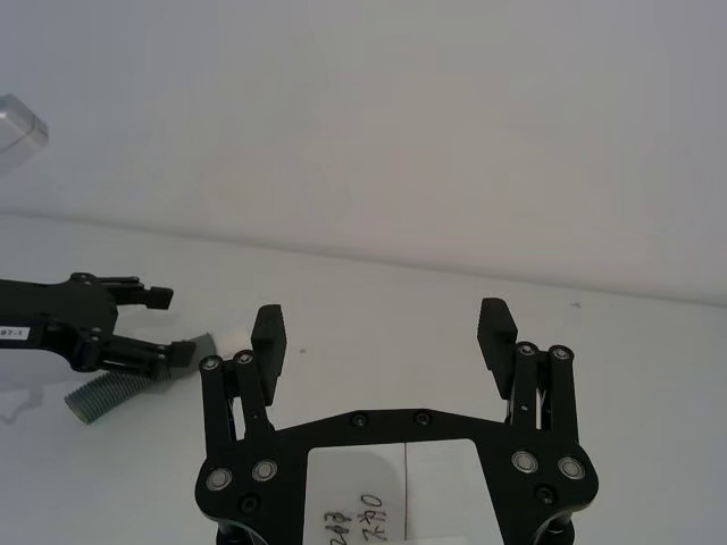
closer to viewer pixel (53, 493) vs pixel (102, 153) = pixel (53, 493)
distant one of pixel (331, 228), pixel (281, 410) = pixel (331, 228)
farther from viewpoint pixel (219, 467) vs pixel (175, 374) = pixel (175, 374)
